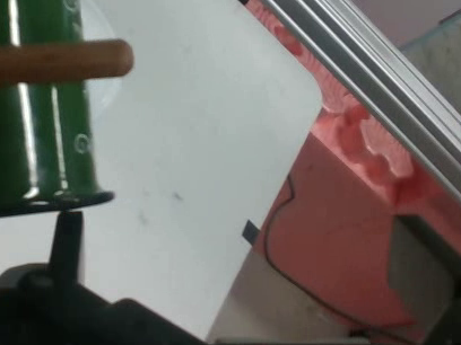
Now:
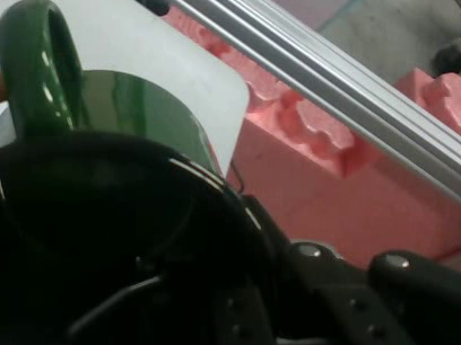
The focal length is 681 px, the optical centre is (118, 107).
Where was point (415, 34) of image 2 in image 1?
out of view
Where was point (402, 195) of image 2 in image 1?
[453, 237]
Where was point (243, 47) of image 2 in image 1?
[318, 51]
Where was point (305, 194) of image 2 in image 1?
[350, 216]
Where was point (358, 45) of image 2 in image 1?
[430, 74]
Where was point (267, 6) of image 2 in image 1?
[353, 14]
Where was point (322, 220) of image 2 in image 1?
[362, 246]
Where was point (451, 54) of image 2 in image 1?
out of view
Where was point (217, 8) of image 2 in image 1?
[300, 7]
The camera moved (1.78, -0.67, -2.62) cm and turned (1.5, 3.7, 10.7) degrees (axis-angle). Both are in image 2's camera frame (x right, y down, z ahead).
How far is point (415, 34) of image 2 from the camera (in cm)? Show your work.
In image 1: out of view, so can't triangulate
Estimated depth ~ 222.6 cm
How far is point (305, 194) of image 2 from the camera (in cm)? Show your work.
In image 1: (350, 216)
Lens distortion: small
Without the rotation = (350, 216) rotated by (-1.5, -3.7, -10.7) degrees = (320, 192)
Disparity in x = 320 - 305 = 15 px
Pixels from centre = 320 - 118 = 202 px
Depth = (focal length * move right - pixels from centre * move ahead) / disparity = (681 * 1.78 - 202 * (-2.62)) / 15 = (1212.18 - (-529.24)) / 15 = 1741.42 / 15 = 116.1 cm
